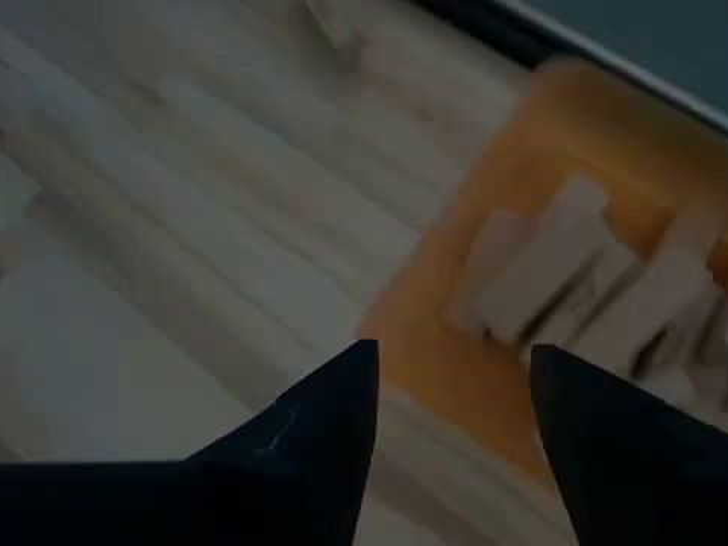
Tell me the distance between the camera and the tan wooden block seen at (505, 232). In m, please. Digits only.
0.282

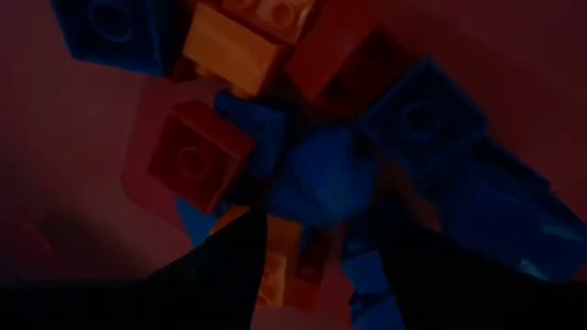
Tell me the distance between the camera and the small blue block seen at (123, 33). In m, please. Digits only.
0.102

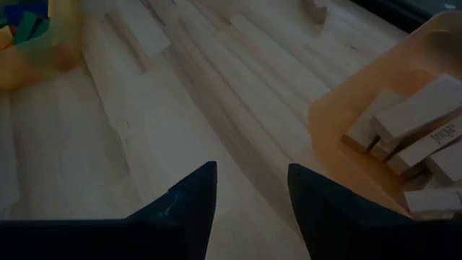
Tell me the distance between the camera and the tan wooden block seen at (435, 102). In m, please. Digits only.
0.198

